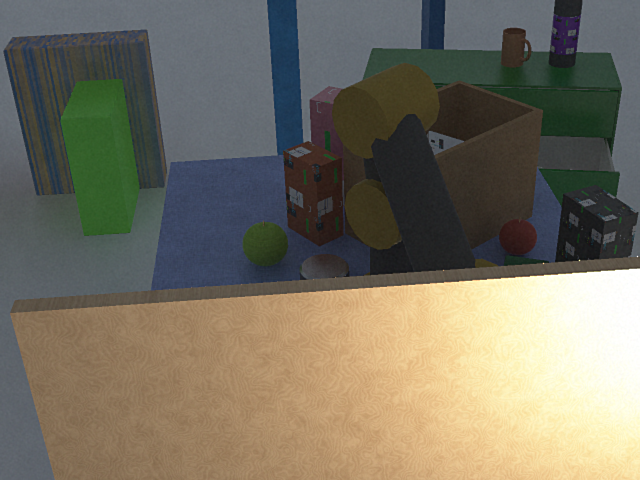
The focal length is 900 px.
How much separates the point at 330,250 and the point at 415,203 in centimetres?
44.5

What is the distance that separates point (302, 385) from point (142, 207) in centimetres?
272.0

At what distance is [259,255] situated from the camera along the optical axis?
5.121 feet

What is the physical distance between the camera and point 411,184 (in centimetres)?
122.3

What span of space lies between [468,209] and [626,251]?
0.953 ft

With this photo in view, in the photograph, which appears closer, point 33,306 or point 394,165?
point 33,306

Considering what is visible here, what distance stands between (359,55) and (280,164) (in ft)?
9.844

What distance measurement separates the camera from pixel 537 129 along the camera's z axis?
1.612 meters

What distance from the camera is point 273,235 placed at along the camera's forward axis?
5.124 ft

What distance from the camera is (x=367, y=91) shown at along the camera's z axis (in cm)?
124.4

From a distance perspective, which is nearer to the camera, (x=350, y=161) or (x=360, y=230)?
(x=360, y=230)

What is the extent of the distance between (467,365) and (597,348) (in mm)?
126

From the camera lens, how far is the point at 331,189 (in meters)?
1.611

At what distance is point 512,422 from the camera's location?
903 mm

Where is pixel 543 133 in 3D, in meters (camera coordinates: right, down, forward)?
(0.635, -0.302, 2.549)

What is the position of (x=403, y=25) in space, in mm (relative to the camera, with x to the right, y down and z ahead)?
(484, -1243, 5201)

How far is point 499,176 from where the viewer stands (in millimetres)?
1592

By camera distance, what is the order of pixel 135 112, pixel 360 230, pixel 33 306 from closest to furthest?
1. pixel 33 306
2. pixel 360 230
3. pixel 135 112

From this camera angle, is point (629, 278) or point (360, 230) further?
point (360, 230)

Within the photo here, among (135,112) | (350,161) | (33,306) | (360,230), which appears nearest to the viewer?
(33,306)

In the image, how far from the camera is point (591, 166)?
8.717ft

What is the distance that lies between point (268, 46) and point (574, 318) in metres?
4.329

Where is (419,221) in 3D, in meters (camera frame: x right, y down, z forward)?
(0.133, -0.025, 1.204)
